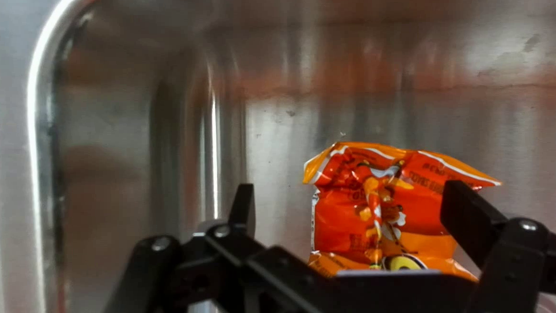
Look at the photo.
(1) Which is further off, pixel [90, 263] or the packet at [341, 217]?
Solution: the packet at [341, 217]
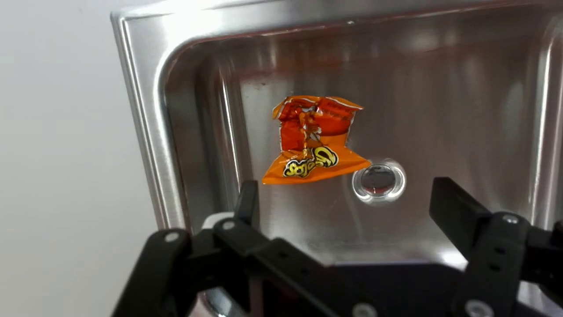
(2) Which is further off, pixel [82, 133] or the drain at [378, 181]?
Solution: the drain at [378, 181]
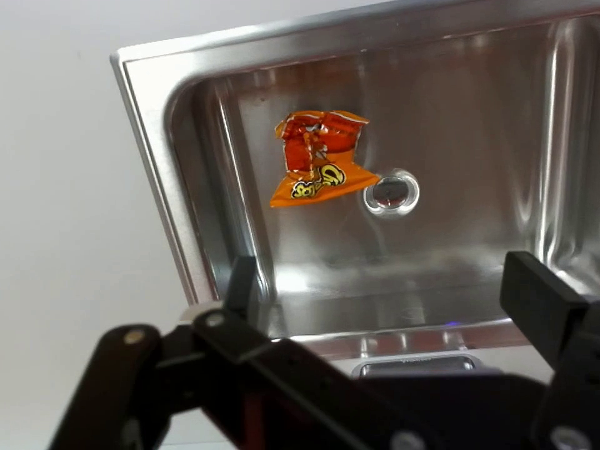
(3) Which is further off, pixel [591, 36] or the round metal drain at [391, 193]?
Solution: the round metal drain at [391, 193]
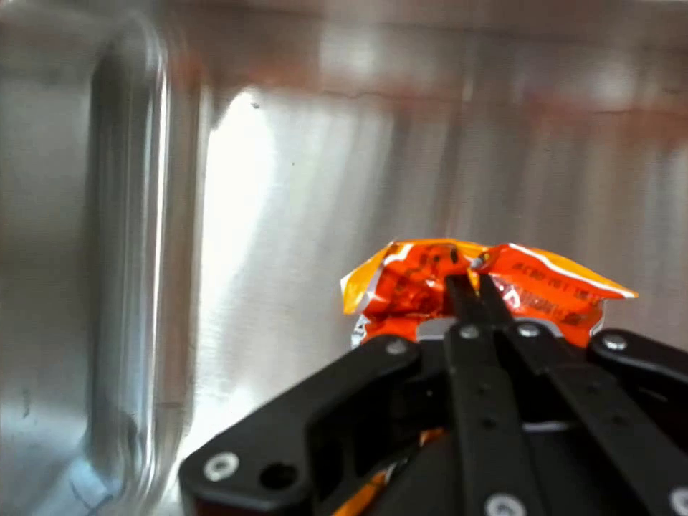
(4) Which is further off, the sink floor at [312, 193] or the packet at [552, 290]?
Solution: the sink floor
